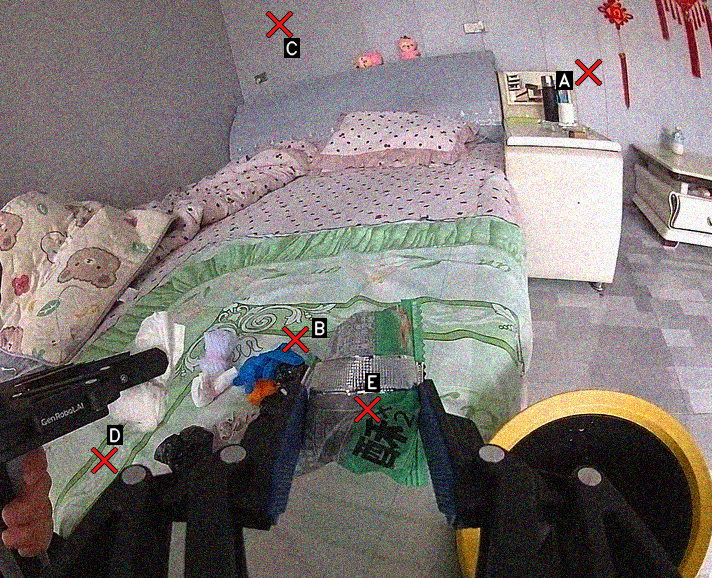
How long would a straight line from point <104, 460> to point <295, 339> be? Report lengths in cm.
39.4 cm
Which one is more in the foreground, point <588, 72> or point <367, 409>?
Point <367, 409>
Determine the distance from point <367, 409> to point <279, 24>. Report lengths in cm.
295.8 cm
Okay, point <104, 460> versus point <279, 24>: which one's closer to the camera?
Point <104, 460>
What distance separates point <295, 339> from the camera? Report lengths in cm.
56.0 cm
